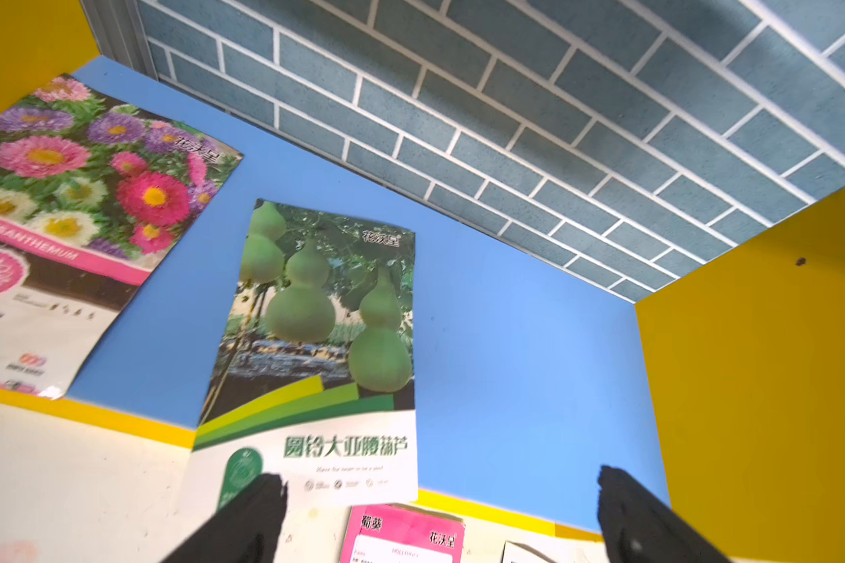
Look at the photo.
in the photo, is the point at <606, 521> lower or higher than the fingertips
The point at <606, 521> is lower in the photo.
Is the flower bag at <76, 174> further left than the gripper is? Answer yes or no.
yes
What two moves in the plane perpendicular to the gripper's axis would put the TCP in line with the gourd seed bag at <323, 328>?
Move the gripper 7.2 cm left and 2.7 cm down.
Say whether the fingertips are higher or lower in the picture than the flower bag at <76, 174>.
The fingertips are lower in the picture.
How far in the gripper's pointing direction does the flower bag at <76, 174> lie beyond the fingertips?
I'd say 13.9 cm.
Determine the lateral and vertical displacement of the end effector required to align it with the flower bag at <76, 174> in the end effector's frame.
The in-plane displacement from the gripper axis to the flower bag at <76, 174> amounts to 21.1 cm left and 5.6 cm up.
